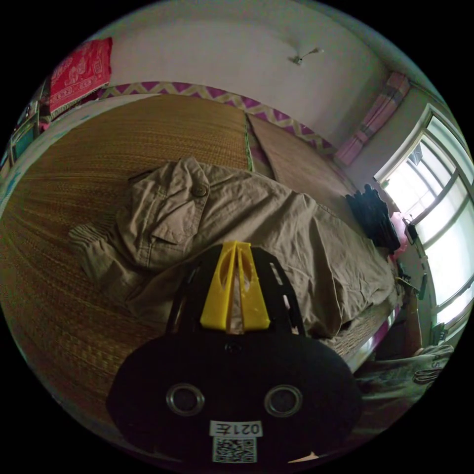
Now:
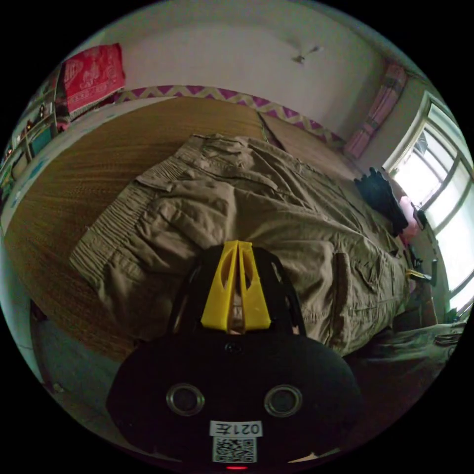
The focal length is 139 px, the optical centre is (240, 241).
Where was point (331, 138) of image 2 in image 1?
[322, 144]
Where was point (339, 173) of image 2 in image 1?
[331, 188]
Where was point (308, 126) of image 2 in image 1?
[299, 131]
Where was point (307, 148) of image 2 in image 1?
[297, 159]
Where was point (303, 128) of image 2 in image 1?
[293, 133]
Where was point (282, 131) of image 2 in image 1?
[271, 137]
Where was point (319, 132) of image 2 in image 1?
[309, 137]
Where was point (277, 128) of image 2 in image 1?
[265, 133]
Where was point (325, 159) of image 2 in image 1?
[316, 171]
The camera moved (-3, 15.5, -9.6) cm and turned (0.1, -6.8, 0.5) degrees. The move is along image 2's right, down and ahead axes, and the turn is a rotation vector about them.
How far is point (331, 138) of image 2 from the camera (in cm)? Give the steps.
Match in image 1: (322, 144)
Lens distortion: too large to triangulate
Estimated depth ≈ 190.1 cm
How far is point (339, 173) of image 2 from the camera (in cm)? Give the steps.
Match in image 1: (331, 188)
Lens distortion: too large to triangulate
Estimated depth ≈ 91.1 cm
